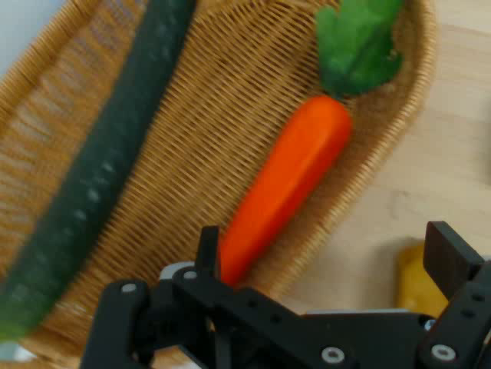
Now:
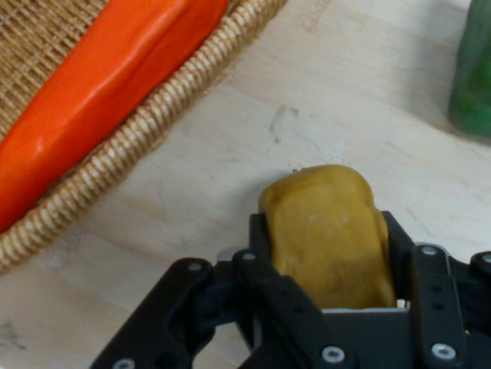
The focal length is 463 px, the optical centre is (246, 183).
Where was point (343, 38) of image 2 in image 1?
[436, 134]
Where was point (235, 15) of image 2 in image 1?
[367, 163]
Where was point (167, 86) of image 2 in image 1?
[331, 212]
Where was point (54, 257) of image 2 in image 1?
hidden
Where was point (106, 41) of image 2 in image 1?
[278, 172]
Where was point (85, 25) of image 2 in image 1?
[253, 150]
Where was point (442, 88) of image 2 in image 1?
out of view
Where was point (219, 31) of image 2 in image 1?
[358, 174]
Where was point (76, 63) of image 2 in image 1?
[261, 188]
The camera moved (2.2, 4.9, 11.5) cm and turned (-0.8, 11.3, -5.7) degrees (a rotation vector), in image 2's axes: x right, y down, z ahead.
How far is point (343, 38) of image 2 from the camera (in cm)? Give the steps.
In image 1: (436, 134)
Lens distortion: small
Without the rotation = (436, 134) rotated by (0.8, -11.3, 5.7) degrees = (340, 144)
Parallax in y = 144 - 38 = 106 px
Pixels from centre = 144 - 183 = -39 px
Depth = (focal length · move down - pixels from centre · move ahead) / parallax = (463 · 4.9 - (-39) · 11.5) / 106 = (2268.7 - (-448.5)) / 106 = 2717.2 / 106 = 25.6 cm
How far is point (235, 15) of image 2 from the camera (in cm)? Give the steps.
In image 1: (367, 163)
Lens distortion: small
Without the rotation = (367, 163) rotated by (0.8, -11.3, 5.7) degrees = (275, 165)
Parallax in y = 165 - 15 = 150 px
Pixels from centre = 165 - 183 = -18 px
Depth = (focal length · move down - pixels from centre · move ahead) / parallax = (463 · 4.9 - (-18) · 11.5) / 150 = (2268.7 - (-207)) / 150 = 2475.7 / 150 = 16.5 cm
